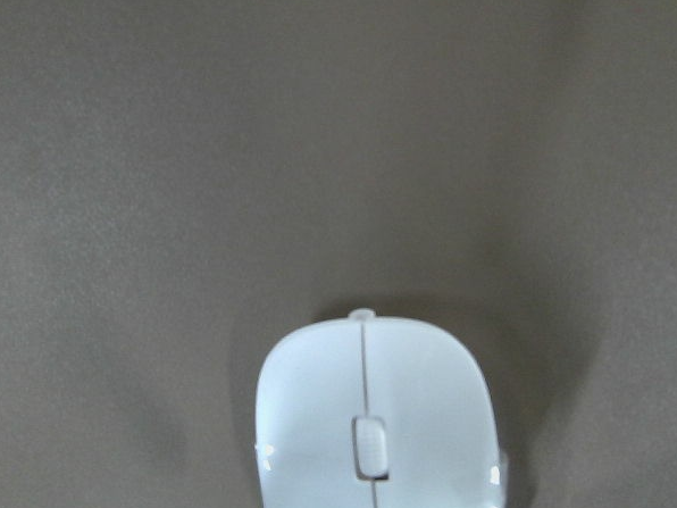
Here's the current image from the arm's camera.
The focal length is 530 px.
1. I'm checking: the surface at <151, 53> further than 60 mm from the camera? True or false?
True
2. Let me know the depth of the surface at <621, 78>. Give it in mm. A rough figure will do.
105 mm, roughly.
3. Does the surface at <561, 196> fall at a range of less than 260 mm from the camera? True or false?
True
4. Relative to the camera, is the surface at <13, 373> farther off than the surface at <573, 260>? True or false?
True
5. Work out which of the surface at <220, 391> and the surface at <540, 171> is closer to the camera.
Going with the surface at <540, 171>.
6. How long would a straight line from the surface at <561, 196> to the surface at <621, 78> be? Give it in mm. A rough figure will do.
~25 mm
